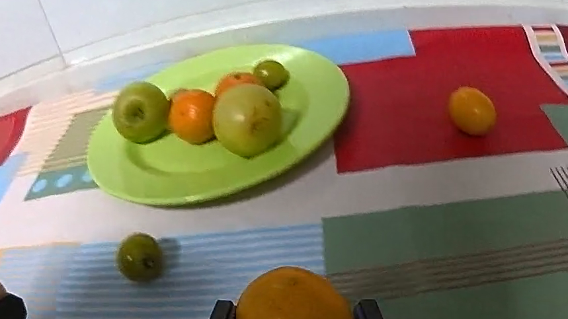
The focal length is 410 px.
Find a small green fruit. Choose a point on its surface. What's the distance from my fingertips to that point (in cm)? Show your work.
Where the fingertips would meet: at (298, 313), depth ≈ 12.9 cm
Small green fruit: at (140, 256), depth ≈ 21.4 cm
Ahead = object depth - fingertip depth = 21.4 - 12.9 = 8.5 cm
Right of the fingertips ≈ -8.7 cm
Down from the fingertips ≈ -0.6 cm
Total distance = sqrt(ahead^2 + right^2 + down^2) = sqrt(8.5^2 + (-8.7)^2 + (-0.6)^2) = 12.2 cm
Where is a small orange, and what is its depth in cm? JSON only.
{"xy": [472, 111], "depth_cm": 25.8}
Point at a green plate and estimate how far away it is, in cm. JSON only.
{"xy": [170, 187], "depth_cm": 26.4}
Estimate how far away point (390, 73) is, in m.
0.34
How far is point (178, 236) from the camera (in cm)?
24.8
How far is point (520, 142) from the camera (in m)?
0.26
